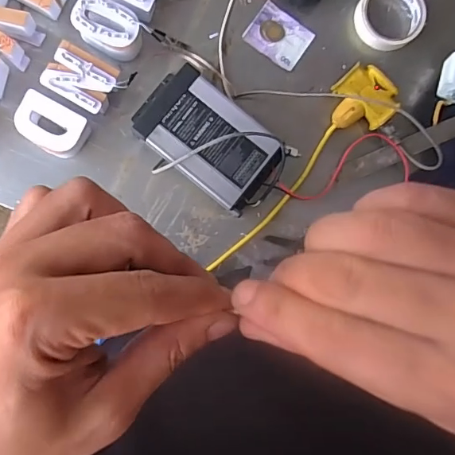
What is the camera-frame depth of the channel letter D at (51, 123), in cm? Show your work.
Edge pixels: (17, 106), (84, 143)
Actual size across the line of sight: about 9.7 cm
Size in pixels = sqrt((84 - 17)^2 + (143 - 106)^2) = 77 px
Focal length: about 450 px
Distance from the camera = focal length * actual size / size in pixels = 450 * 9.7 / 77 = 56.7 cm
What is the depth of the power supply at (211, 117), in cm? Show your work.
Edge pixels: (148, 97), (264, 196)
Actual size across the line of sight: about 19.9 cm
Size in pixels = sqrt((264 - 148)^2 + (196 - 97)^2) = 153 px
Distance from the camera = focal length * actual size / size in pixels = 450 * 19.9 / 153 = 58.5 cm
